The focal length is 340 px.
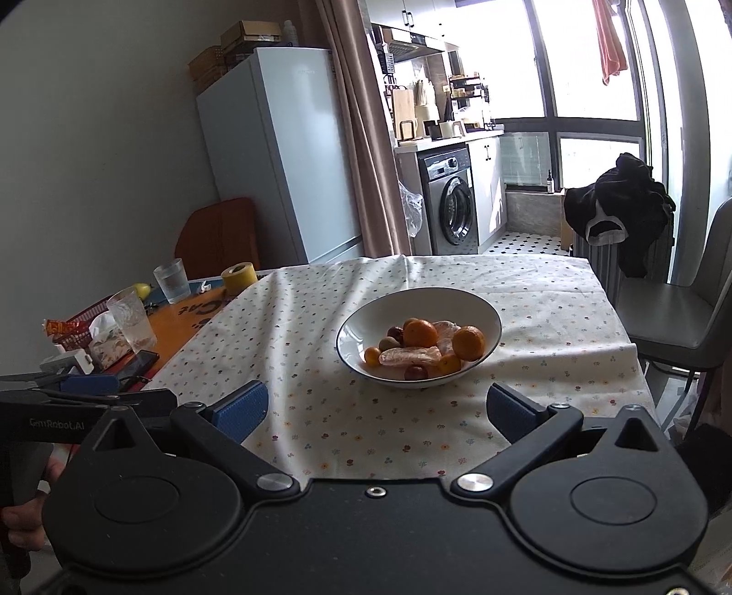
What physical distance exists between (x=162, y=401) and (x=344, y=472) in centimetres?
18.7

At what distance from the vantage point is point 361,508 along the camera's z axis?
0.051m

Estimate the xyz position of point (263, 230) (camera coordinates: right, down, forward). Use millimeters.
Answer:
(-460, -292, 1337)

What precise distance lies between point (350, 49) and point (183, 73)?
78.7cm

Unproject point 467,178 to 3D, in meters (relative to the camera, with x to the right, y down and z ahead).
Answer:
(0.624, -0.834, 2.145)

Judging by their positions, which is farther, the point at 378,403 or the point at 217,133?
the point at 217,133

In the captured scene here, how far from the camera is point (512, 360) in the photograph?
377mm

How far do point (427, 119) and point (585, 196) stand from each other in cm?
138.4

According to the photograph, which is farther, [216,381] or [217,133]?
[217,133]

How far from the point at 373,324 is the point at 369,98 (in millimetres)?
1227

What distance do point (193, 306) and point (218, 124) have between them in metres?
0.938

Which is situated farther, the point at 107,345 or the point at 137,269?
the point at 137,269

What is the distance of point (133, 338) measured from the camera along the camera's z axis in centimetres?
56.5

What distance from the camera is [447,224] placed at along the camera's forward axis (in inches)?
79.67

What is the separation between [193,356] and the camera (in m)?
0.526

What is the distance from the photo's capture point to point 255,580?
0.033 metres

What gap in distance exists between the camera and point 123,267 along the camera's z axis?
3.787 ft

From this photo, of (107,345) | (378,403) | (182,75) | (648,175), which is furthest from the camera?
(182,75)

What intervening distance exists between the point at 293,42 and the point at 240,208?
77.6 centimetres

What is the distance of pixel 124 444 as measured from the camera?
68mm

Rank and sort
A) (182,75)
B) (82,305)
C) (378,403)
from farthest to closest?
(182,75)
(82,305)
(378,403)

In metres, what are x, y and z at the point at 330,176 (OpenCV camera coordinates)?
(-0.182, -0.507, 1.312)

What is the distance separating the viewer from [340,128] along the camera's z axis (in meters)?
1.301
